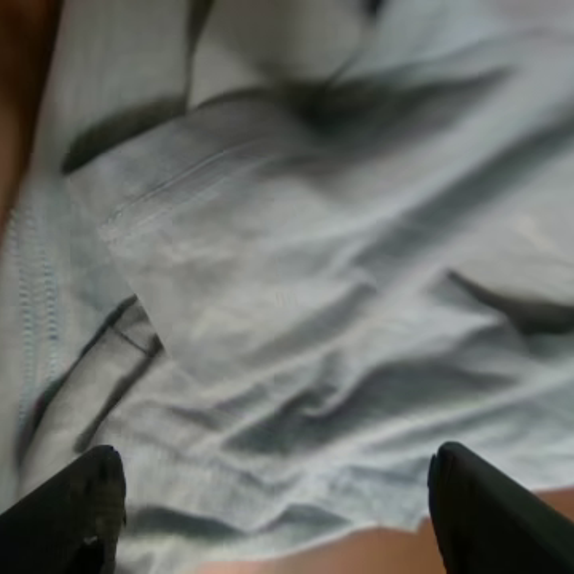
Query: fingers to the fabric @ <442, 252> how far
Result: 4.8in
